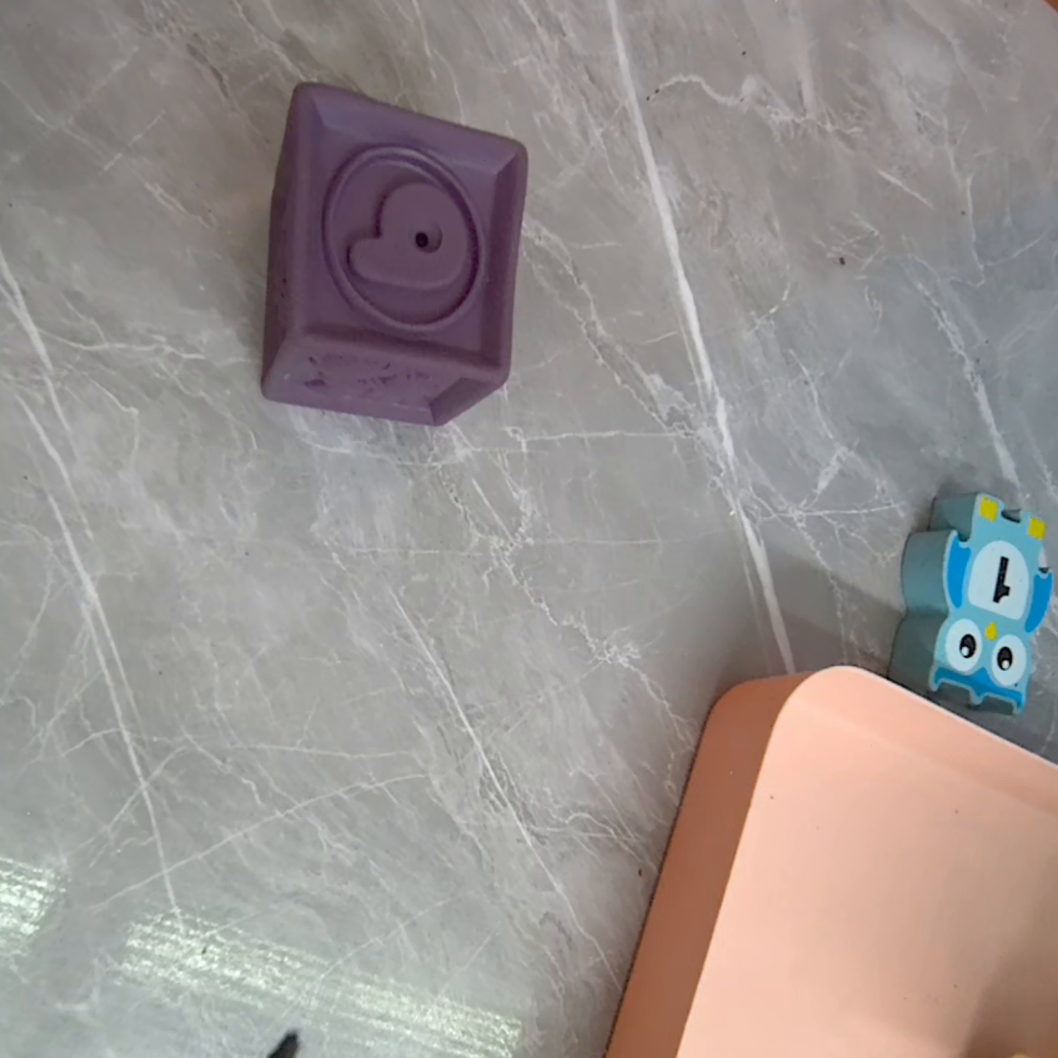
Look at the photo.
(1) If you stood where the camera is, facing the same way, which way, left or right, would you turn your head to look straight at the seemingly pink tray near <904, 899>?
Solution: Right.
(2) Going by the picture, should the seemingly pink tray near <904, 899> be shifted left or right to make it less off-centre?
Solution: Left.
